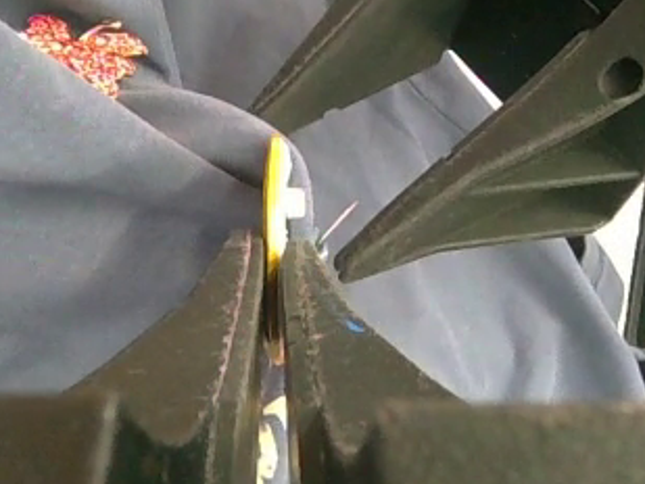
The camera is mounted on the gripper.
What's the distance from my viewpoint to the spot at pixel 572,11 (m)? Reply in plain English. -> Around 0.210m.
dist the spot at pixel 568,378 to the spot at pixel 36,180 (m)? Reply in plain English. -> Close to 0.273m.
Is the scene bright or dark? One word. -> Bright
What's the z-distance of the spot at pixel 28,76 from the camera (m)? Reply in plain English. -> About 0.146m from the camera.
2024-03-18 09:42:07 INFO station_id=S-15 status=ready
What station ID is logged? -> The logged station ID is S-15.
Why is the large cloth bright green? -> The large cloth isn't green; it is grey.
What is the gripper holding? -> It is holding a thin, yellow-edged object with a small white part on one side.
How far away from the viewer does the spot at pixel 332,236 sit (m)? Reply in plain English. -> About 0.287m from the camera.
